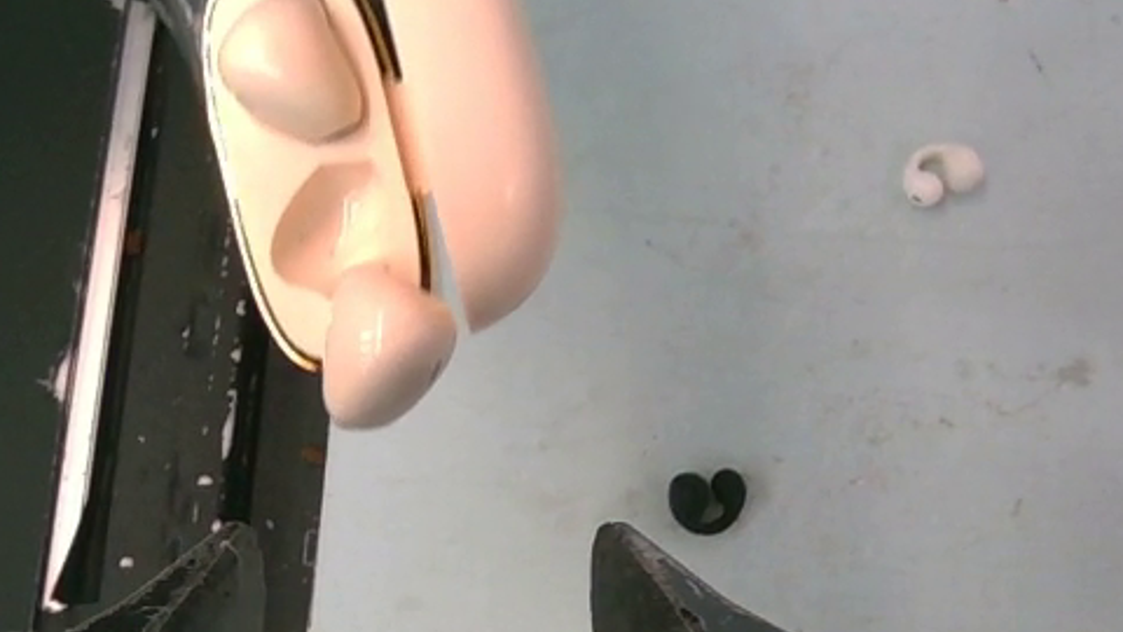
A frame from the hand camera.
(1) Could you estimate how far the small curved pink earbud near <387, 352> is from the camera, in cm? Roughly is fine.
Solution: The depth is 11 centimetres.
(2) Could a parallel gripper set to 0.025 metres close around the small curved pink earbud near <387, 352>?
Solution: Yes.
